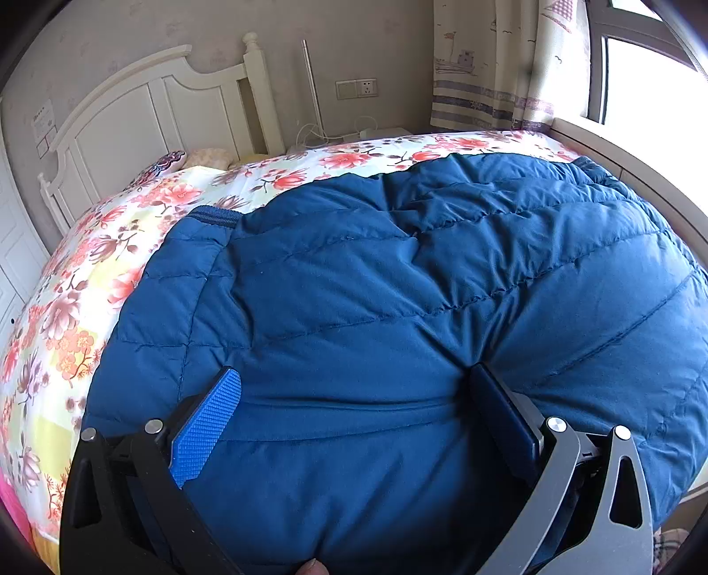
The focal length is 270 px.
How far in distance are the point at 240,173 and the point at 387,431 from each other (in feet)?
1.518

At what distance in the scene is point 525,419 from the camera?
69 mm

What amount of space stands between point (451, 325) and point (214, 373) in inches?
4.41

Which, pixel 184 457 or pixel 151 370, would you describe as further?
pixel 151 370

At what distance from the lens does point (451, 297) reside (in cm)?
12.0

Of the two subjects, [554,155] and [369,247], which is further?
[554,155]

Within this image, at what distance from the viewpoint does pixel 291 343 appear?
0.118m

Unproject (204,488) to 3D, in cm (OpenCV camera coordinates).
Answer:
(-6.2, 8.0, 7.8)

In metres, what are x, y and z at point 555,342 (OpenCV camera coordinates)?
(0.092, 0.023, 0.099)

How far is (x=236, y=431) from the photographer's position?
0.097 metres

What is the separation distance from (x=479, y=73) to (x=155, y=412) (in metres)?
1.046

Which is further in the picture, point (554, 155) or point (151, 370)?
point (554, 155)

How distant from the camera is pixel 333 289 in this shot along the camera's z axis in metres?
0.127

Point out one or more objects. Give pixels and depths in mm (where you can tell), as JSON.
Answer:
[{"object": "blue quilted jacket", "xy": [398, 310], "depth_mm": 119}, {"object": "headboard", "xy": [145, 115]}]

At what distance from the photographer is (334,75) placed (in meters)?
0.845

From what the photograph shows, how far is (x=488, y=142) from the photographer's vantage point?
412mm

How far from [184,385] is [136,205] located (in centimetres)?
40.3

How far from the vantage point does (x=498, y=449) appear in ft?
0.273
